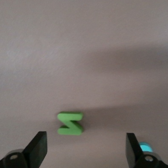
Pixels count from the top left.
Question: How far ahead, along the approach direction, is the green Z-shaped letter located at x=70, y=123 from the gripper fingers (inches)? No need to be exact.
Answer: Roughly 2 in.

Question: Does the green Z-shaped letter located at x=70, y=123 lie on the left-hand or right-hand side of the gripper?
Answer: Should be left.

